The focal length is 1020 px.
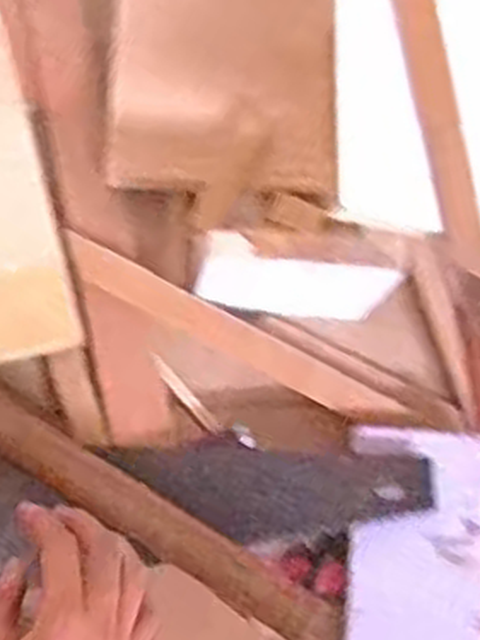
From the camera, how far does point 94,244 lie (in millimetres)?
705

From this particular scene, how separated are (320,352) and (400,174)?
0.145 m

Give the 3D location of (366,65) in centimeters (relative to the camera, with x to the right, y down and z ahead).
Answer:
(7.4, -15.1, 62.6)

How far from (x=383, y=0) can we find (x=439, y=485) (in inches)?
12.14

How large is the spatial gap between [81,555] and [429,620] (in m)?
0.251

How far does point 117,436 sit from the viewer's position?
2.235 ft

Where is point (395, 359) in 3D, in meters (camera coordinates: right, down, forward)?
(0.107, 0.028, 0.724)

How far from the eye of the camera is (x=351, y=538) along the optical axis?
2.240 feet

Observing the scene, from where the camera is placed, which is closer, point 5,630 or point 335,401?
point 5,630

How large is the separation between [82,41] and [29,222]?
144mm

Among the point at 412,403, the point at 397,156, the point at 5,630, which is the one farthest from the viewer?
the point at 412,403

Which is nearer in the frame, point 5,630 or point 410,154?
point 5,630

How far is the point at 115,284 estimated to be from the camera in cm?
70.2

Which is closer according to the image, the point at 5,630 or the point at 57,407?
the point at 5,630

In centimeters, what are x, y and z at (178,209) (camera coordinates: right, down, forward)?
(-4.3, -7.8, 72.0)

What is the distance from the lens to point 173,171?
28.14 inches

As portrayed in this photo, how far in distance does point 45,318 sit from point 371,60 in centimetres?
26.7

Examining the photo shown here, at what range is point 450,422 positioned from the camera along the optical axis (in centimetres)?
69.4

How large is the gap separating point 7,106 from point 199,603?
0.368m

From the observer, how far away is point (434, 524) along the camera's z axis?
0.676 metres

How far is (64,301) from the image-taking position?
69.0 cm

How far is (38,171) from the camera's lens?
710mm

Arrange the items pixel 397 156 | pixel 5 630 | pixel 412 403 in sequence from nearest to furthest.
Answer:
pixel 5 630 → pixel 397 156 → pixel 412 403
